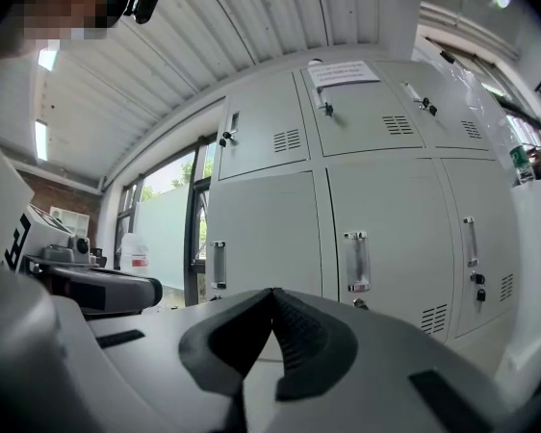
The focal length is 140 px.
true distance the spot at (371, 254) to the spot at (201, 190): 156.3 cm
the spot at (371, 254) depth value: 23.1 cm
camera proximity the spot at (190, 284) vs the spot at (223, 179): the spot at (223, 179)
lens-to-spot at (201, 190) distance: 145.0 cm
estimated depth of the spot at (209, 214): 35.2 cm
